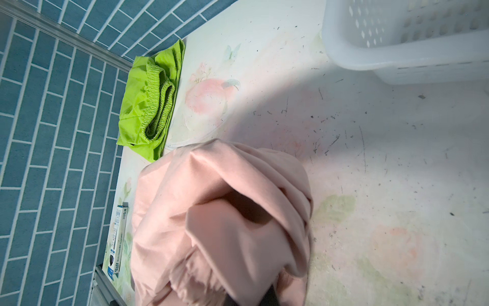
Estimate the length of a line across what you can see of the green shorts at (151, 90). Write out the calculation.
Real size ≈ 28.5 cm
Opposite edges: (136, 152), (161, 51)
Apparent size = √((161 − 136)² + (152 − 51)²) = 104 px
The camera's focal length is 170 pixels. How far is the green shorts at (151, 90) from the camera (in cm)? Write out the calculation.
Depth = focal length × real size / apparent size = 170 × 28.5 / 104 = 46.6 cm
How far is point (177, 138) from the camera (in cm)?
43.6
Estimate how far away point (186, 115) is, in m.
0.427
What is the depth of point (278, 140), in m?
0.263
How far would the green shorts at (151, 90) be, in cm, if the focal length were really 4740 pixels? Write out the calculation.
Depth = focal length × real size / apparent size = 4740 × 28.5 / 104 = 1298.9 cm
